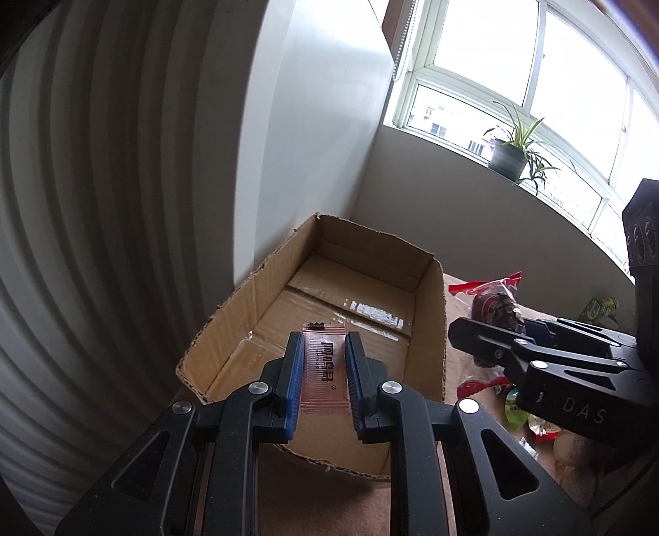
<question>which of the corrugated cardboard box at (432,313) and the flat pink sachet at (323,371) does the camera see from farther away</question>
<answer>The corrugated cardboard box</answer>
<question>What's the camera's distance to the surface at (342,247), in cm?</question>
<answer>32.8 cm</answer>
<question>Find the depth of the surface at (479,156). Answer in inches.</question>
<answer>43.8 in</answer>
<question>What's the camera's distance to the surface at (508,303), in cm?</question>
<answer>12.1 cm</answer>
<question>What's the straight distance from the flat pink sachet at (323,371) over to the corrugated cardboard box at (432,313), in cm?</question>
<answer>17.2 cm</answer>
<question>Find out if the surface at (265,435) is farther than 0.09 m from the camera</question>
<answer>No</answer>
